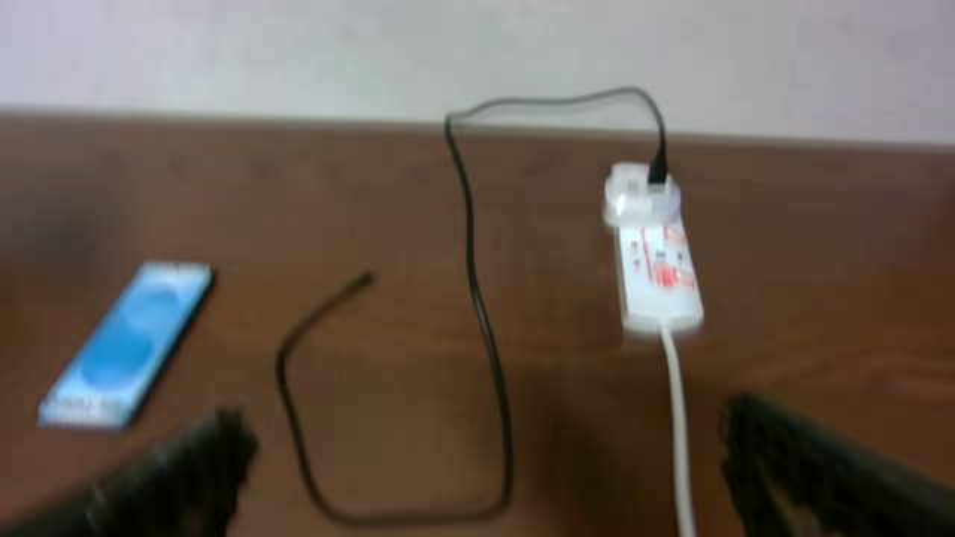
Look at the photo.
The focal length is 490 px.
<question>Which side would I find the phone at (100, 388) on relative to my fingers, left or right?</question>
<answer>Left.</answer>
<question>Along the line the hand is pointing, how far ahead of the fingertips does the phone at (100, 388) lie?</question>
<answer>227 mm.</answer>
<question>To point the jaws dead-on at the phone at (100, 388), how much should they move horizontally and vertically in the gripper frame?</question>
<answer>293 mm to the left, 171 mm down.</answer>
